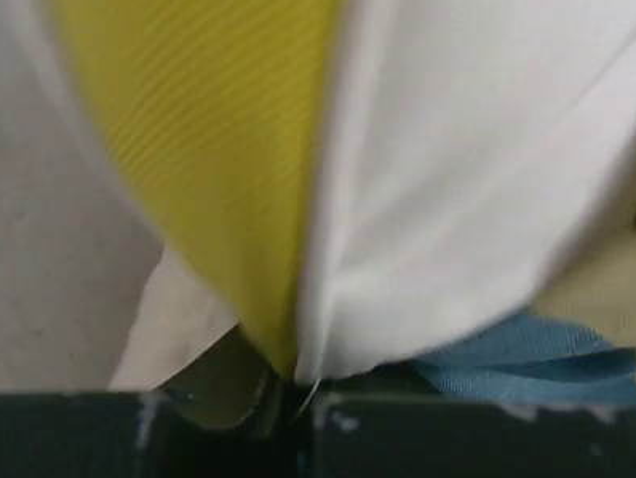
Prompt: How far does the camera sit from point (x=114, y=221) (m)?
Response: Around 0.241 m.

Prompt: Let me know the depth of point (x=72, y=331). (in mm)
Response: Its depth is about 227 mm.

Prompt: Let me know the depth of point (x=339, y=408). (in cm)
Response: Maybe 3.3 cm.

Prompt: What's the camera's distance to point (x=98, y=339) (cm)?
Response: Depth: 23.7 cm.

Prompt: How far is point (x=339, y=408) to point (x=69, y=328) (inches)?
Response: Looks like 8.4 in.

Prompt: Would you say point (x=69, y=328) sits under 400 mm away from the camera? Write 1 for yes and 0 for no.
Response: 1

